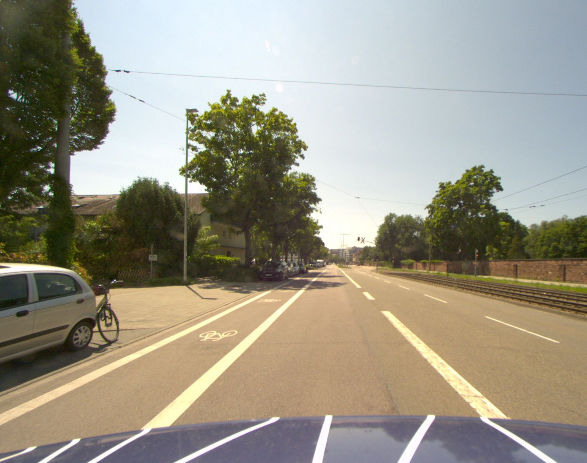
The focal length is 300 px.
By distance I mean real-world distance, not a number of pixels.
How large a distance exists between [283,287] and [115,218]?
36.5ft

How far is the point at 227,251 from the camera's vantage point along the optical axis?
41.6m

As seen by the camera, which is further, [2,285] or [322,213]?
[322,213]

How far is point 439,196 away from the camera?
4929 cm

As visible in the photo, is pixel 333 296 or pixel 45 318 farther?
pixel 333 296

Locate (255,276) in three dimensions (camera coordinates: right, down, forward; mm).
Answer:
(-2797, 3549, 23718)

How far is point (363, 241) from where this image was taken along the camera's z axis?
54.8m

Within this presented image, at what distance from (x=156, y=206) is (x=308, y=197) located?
63.9 ft

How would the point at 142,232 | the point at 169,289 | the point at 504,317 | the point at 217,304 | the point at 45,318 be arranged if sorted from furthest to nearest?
the point at 142,232, the point at 169,289, the point at 217,304, the point at 504,317, the point at 45,318

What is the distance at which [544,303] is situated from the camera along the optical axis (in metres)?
13.1

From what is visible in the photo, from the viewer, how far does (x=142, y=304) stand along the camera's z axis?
1155 cm

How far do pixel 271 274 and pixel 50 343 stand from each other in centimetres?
1877

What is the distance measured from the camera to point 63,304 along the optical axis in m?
5.58

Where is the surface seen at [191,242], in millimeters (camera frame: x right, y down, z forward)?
(-6982, 841, 22292)

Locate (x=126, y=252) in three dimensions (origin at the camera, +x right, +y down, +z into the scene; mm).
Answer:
(-11136, 1519, 21923)

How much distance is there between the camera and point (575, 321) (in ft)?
29.8

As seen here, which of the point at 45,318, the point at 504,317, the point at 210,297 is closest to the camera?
the point at 45,318

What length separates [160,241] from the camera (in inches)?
855

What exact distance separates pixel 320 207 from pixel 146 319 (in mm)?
31511

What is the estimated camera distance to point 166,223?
2041 centimetres

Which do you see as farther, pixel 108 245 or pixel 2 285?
pixel 108 245

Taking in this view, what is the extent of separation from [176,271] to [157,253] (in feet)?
6.16

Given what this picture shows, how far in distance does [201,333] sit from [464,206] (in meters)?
44.7
